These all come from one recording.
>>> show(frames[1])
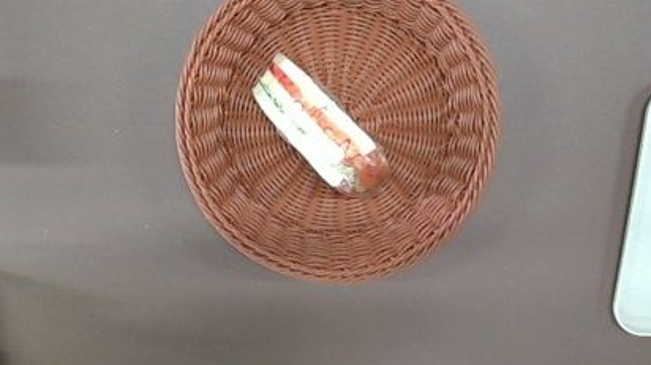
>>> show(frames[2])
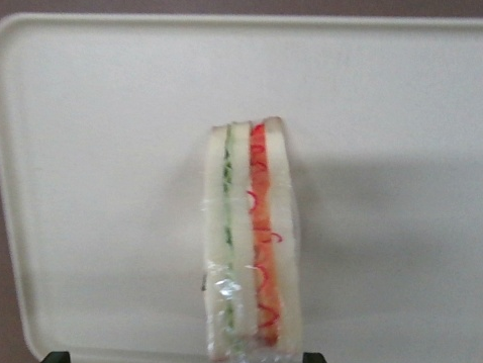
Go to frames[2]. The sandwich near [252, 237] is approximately 4.7 centimeters in width.
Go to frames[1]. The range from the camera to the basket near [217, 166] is 58.8 centimeters.
